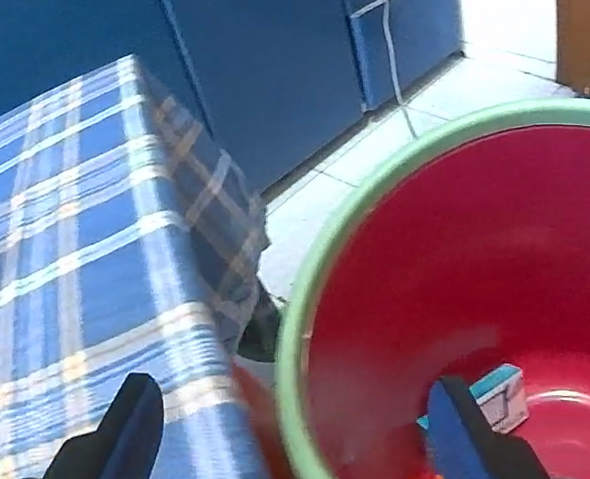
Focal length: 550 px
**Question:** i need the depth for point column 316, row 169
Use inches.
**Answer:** I'd estimate 47.1 in.

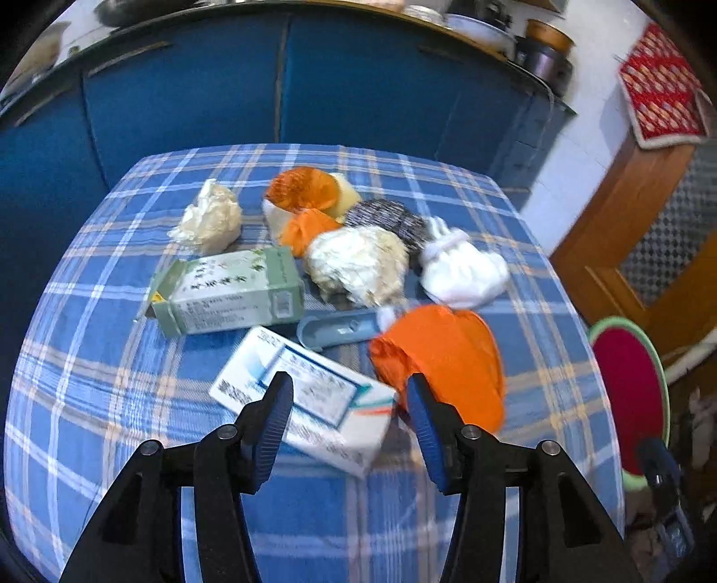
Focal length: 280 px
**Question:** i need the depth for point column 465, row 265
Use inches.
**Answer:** I'd estimate 7.4 in.

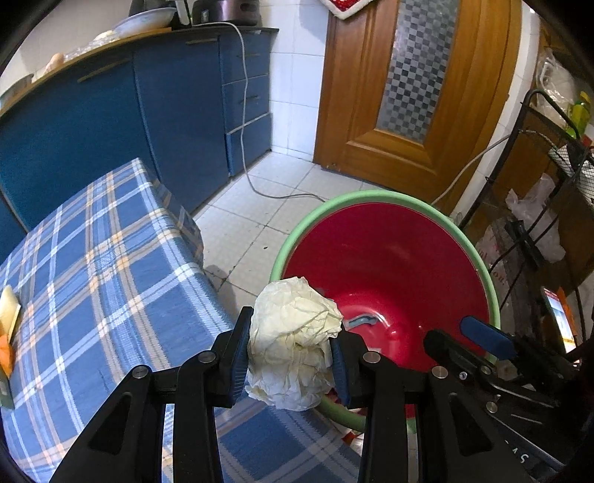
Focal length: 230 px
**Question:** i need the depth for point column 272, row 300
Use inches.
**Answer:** I'd estimate 4.1 in.

